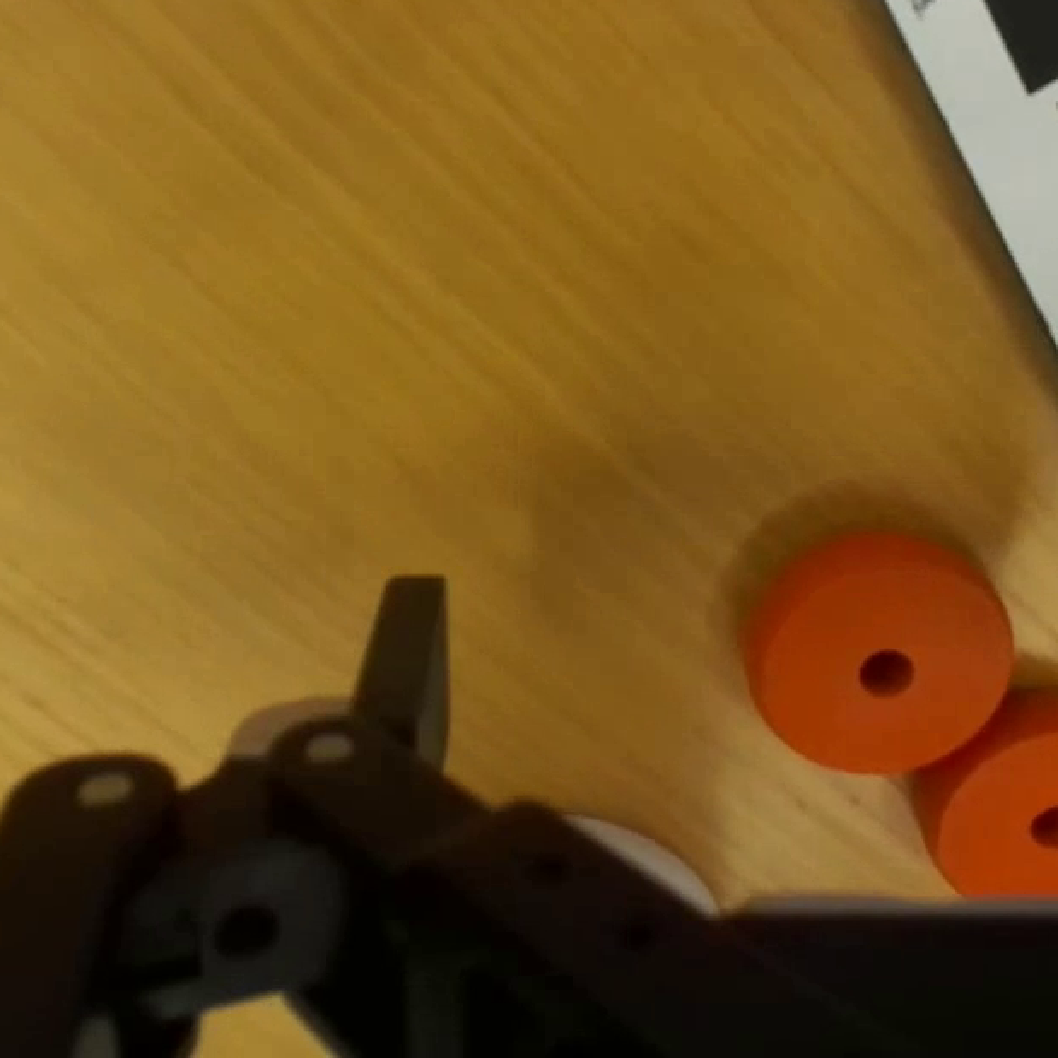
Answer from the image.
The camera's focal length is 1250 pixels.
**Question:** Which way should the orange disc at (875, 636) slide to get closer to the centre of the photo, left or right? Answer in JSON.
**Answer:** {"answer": "left"}

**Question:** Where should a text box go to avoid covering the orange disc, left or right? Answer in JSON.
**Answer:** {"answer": "left"}

